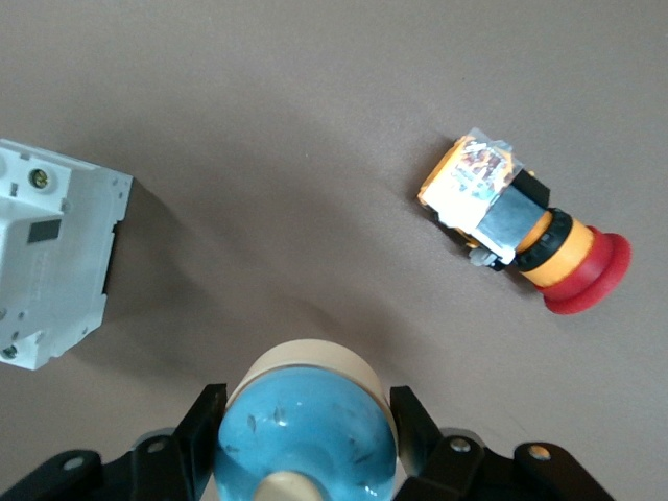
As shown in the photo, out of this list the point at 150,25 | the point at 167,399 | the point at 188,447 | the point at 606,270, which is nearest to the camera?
the point at 188,447

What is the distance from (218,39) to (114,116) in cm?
5.5

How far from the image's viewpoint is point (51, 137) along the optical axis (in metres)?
0.173

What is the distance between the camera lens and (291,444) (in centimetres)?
11.3

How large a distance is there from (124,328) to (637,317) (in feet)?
0.768

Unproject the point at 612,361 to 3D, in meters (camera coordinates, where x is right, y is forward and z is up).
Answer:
(0.127, 0.184, -0.050)

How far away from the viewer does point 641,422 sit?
0.188 m

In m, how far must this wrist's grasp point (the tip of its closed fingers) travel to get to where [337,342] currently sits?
0.030

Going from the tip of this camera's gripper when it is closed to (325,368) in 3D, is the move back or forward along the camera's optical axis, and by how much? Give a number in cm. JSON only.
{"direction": "back", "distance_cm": 3.2}

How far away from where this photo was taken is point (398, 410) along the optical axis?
5.34 inches

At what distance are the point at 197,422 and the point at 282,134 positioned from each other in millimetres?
115

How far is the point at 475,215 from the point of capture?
148 mm

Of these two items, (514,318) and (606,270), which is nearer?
(606,270)

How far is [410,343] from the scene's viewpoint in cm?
18.4

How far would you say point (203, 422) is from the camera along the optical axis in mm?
126

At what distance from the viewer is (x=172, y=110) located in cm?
17.0

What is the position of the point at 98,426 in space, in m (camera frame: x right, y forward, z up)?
(-0.115, 0.194, -0.085)

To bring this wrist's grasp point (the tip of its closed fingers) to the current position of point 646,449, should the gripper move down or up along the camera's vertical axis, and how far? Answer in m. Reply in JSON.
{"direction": "down", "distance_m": 0.034}

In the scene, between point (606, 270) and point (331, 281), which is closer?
point (606, 270)

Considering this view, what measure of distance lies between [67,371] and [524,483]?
197 mm

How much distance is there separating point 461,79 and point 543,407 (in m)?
0.153

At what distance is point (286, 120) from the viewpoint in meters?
0.170

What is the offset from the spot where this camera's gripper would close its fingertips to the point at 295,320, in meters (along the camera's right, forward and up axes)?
(-0.008, 0.020, 0.029)

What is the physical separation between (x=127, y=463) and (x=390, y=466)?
0.076 metres

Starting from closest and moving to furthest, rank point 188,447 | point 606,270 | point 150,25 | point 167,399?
1. point 188,447
2. point 606,270
3. point 150,25
4. point 167,399

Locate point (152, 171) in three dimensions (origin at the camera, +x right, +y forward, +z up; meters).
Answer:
(-0.080, 0.174, 0.035)

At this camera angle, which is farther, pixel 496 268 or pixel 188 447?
pixel 496 268
